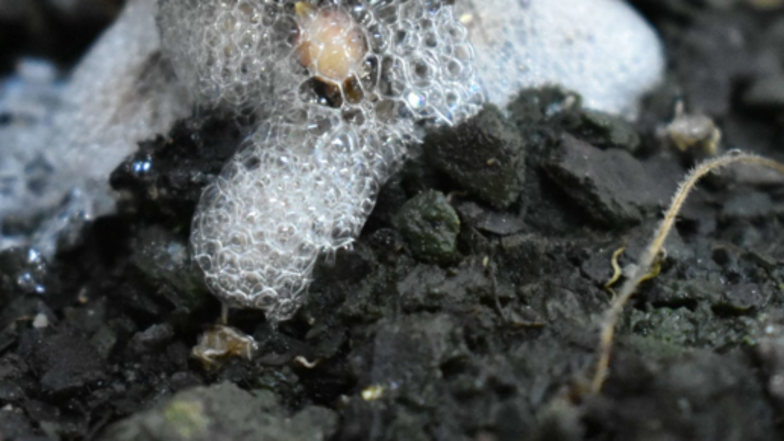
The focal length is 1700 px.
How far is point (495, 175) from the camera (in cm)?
9.7
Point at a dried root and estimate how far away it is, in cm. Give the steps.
Location: (658, 244)
Opposite edges: (584, 396), (762, 156)
Apparent span = √((762 - 584)² + (396 - 156)²) = 299 px
True span ≈ 1.6 cm
Depth = focal length · true span / apparent span = 1700 · 1.6 / 299 = 9.1 cm
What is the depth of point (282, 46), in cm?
9.9
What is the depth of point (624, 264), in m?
0.094
